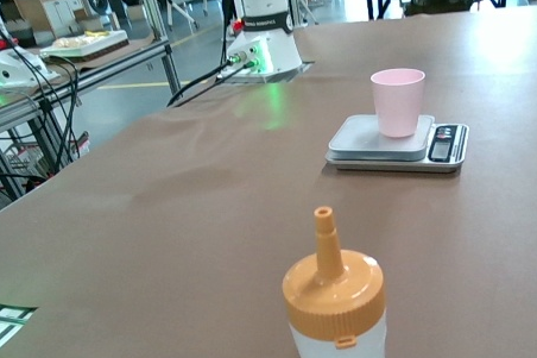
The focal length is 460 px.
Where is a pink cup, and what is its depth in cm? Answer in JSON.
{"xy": [397, 87], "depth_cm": 62.6}
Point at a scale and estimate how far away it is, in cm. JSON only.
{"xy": [436, 146], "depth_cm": 67.9}
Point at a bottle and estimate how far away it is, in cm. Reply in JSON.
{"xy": [334, 289], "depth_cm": 22.8}
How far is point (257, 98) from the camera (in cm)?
106.9
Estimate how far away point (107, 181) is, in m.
0.77
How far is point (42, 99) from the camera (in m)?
1.46
